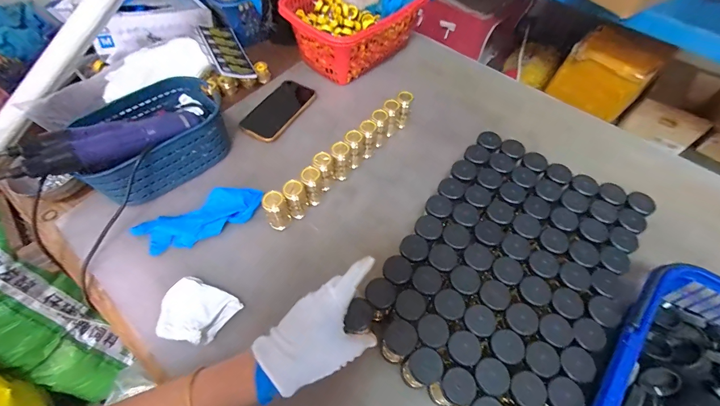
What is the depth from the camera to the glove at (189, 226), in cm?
48.8
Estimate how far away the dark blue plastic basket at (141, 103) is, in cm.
52.8
